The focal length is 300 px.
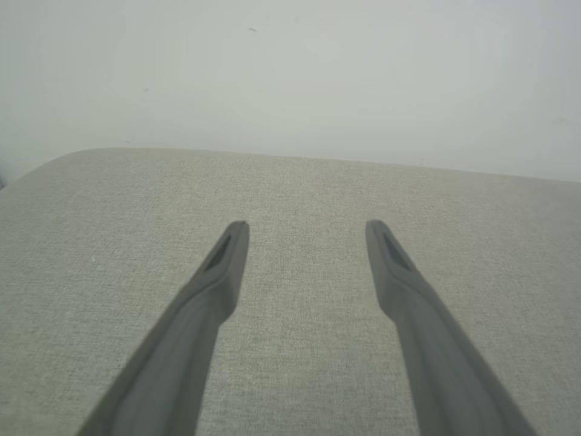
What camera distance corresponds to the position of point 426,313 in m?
0.067

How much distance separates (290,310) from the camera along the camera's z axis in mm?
229

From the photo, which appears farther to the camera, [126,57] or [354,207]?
[126,57]

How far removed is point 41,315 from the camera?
225mm

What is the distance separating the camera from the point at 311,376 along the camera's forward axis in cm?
19.3

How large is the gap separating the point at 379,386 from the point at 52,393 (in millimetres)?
197

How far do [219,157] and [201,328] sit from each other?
1.390ft

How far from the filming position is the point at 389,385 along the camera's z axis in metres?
0.190

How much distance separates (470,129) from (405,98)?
16.1cm

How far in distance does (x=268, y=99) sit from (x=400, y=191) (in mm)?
342

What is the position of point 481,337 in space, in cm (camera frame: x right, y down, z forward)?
(14.5, 9.1, 21.3)

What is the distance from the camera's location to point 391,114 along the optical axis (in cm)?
58.0

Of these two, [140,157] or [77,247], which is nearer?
[77,247]

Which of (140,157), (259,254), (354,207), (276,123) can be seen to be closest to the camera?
(259,254)

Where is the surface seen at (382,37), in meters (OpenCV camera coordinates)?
(0.163, -0.322, 0.502)

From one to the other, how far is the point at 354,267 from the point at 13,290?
0.273 meters

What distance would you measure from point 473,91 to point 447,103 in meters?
0.053

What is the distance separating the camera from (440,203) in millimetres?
357

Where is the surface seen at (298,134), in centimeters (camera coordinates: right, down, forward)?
(1.6, -17.5, 62.1)

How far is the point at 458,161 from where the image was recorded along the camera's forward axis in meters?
0.625

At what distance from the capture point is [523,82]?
52.1cm

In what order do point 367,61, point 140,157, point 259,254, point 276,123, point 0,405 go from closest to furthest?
point 0,405
point 259,254
point 140,157
point 367,61
point 276,123

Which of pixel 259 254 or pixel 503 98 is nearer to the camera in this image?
pixel 259 254
